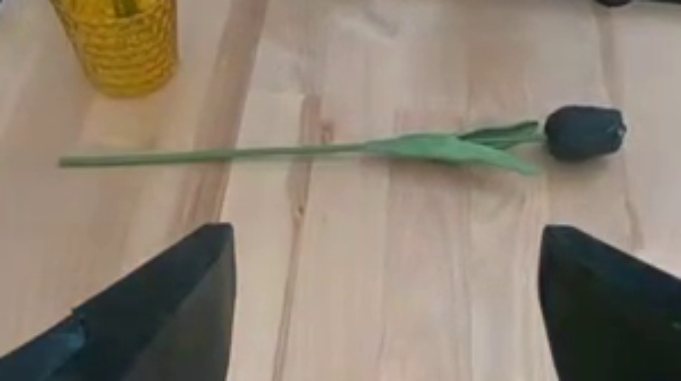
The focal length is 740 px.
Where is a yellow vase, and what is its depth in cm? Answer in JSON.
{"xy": [121, 21], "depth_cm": 41.1}
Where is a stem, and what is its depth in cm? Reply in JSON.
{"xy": [162, 157], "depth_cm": 43.6}
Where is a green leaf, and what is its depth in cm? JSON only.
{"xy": [418, 146], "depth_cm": 43.7}
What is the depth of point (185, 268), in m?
0.086
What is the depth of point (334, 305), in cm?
38.6
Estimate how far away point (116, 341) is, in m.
0.068
